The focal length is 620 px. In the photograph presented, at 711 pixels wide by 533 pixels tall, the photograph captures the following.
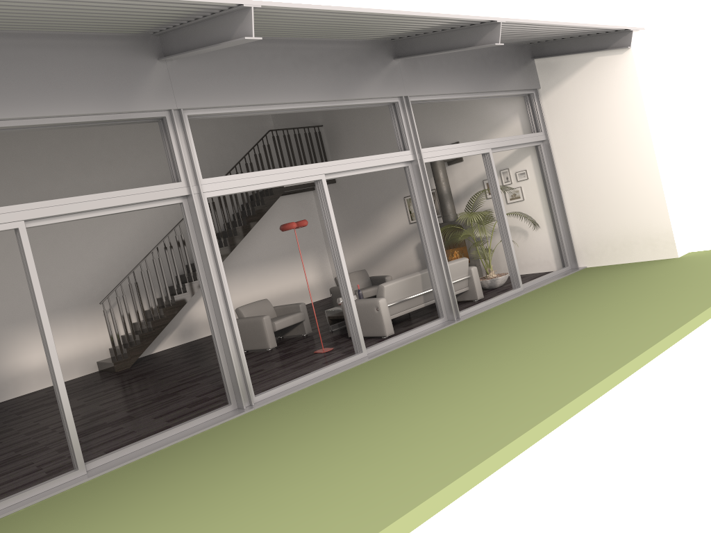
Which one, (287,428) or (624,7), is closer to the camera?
(287,428)

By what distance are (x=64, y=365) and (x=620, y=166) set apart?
1024cm

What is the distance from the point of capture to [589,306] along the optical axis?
719 cm

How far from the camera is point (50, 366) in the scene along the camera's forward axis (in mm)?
5198

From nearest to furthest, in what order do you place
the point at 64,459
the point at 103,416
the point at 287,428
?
1. the point at 287,428
2. the point at 64,459
3. the point at 103,416

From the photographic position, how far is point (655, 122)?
9167 millimetres

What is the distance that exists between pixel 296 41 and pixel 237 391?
397 cm

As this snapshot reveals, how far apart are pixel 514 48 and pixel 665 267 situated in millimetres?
4112

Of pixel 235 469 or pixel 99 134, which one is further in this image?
pixel 99 134

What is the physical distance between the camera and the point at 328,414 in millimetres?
5329

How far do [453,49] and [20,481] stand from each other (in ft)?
21.1

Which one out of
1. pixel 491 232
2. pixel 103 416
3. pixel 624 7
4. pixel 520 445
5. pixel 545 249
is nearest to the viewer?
pixel 520 445

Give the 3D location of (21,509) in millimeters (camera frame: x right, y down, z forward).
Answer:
(-2566, 2055, 4732)

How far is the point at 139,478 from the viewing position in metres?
4.81

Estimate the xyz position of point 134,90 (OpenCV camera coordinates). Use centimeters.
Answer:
(-209, -144, 583)

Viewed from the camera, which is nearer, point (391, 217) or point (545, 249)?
point (545, 249)

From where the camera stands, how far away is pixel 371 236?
14120mm

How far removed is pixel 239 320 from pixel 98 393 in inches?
91.4

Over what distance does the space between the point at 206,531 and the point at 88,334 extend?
30.0 ft

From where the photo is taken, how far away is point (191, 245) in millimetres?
6165

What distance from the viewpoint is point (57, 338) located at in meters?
11.4

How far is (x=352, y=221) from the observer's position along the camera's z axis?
14522 mm

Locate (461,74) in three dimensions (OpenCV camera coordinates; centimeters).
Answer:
(154, -244, 894)
